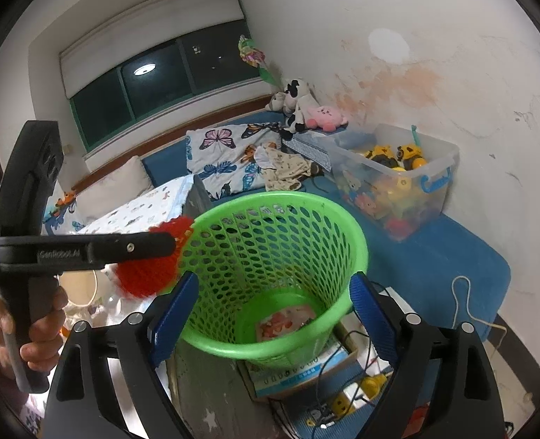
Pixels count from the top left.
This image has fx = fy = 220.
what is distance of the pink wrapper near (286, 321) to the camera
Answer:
approximately 37.3 cm
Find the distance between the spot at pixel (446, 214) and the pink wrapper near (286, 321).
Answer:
approximately 67.1 cm
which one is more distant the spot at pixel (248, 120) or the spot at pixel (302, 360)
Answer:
the spot at pixel (248, 120)
